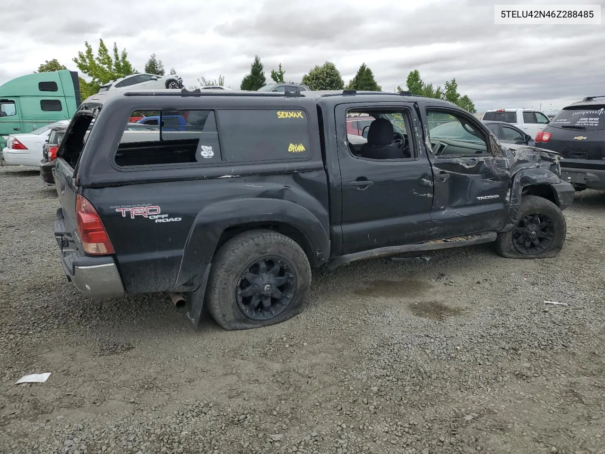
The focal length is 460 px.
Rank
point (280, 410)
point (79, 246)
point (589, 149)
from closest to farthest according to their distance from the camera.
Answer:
point (280, 410), point (79, 246), point (589, 149)

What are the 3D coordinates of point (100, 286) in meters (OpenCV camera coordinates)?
(-1.37, 0.40, 3.12)

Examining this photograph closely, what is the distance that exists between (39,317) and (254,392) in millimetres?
2199

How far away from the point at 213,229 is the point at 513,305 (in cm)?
276

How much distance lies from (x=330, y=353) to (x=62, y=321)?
2283 millimetres

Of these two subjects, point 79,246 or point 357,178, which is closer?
point 79,246

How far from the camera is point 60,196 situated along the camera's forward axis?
3896mm

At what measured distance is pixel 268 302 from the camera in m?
3.72

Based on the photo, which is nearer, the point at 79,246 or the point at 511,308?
the point at 79,246

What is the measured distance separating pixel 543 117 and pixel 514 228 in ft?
39.8

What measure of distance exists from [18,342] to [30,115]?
15647mm

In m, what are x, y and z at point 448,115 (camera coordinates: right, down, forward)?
(1.49, -1.14, 4.71)

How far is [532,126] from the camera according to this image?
1466 centimetres

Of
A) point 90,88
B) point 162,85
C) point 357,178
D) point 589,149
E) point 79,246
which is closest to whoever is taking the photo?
point 79,246

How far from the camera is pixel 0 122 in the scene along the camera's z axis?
16109 millimetres

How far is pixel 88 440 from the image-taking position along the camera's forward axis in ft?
8.20

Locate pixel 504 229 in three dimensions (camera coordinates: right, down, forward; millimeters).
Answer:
(2175, 28, 4953)

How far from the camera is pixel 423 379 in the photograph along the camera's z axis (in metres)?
3.04

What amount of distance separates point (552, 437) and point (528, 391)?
1.35 feet

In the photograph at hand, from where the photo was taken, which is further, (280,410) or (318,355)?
(318,355)

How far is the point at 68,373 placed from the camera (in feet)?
10.3

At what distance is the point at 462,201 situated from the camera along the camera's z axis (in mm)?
4551

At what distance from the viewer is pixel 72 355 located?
11.0ft
